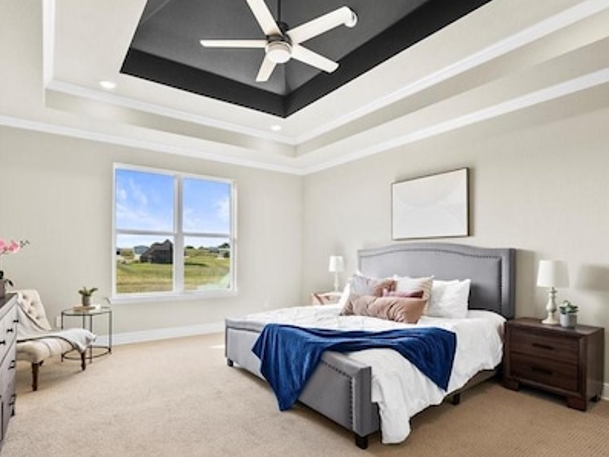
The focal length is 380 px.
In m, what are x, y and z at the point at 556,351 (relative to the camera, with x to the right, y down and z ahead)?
(2.00, 1.01, 3.04)

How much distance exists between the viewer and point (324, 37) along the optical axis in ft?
12.4

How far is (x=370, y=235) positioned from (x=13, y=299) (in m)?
4.11

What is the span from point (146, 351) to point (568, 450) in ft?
13.3

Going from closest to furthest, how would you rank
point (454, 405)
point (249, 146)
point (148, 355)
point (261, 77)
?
point (454, 405), point (261, 77), point (148, 355), point (249, 146)

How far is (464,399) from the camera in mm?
3068

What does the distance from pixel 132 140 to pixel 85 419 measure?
11.3 feet

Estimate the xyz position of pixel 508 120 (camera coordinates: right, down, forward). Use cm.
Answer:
(201, -105, 395)

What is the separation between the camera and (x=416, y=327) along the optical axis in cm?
307

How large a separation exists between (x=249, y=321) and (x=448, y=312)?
6.32ft

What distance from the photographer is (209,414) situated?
2668 millimetres

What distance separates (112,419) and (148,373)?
1.00 metres

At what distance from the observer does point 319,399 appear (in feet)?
8.32

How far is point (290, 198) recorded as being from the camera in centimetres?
644

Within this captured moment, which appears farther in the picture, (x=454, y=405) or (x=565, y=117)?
(x=565, y=117)

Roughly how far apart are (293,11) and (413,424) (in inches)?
139

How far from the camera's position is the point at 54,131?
4.34 m

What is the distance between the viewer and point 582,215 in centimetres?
340

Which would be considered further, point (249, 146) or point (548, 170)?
point (249, 146)

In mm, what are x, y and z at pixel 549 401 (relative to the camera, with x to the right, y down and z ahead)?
(1991, 1424, 3061)

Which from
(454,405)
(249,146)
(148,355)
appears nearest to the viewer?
(454,405)

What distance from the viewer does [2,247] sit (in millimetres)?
2737
